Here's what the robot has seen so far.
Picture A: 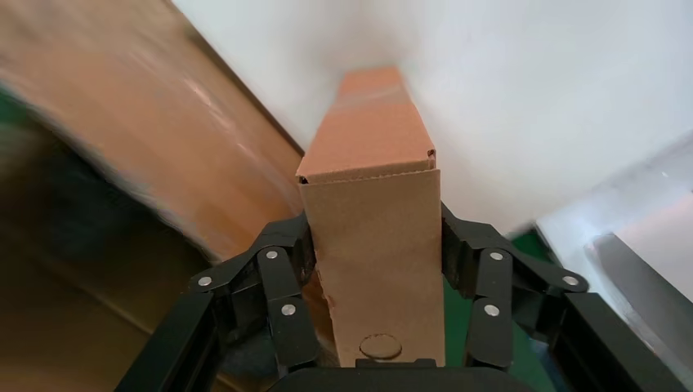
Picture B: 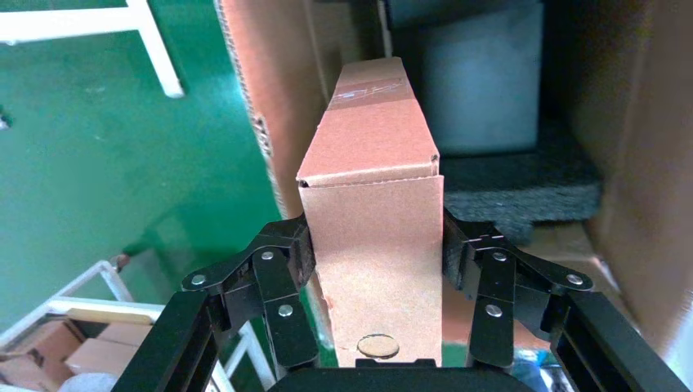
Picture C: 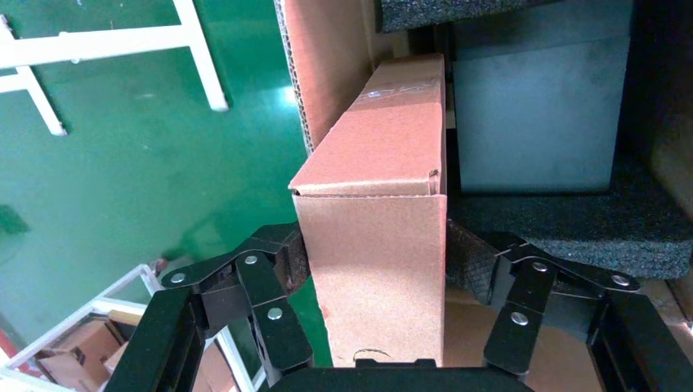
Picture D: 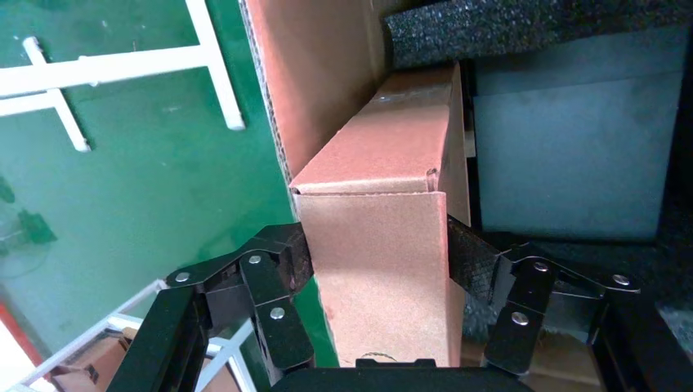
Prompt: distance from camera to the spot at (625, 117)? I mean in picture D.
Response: 32 centimeters.

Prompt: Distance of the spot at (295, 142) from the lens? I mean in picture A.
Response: 37 centimeters.

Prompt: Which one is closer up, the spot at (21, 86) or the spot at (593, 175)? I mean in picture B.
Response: The spot at (593, 175).

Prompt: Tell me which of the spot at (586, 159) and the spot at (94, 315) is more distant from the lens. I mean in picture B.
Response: The spot at (94, 315).

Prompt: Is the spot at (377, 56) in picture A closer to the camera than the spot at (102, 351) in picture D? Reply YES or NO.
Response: YES.

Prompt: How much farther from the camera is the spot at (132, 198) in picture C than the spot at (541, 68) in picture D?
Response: 123 centimeters.

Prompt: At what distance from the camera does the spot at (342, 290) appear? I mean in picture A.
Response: 16 centimeters.

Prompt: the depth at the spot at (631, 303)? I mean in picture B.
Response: 33 centimeters.

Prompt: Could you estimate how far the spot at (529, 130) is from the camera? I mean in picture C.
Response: 41 centimeters.

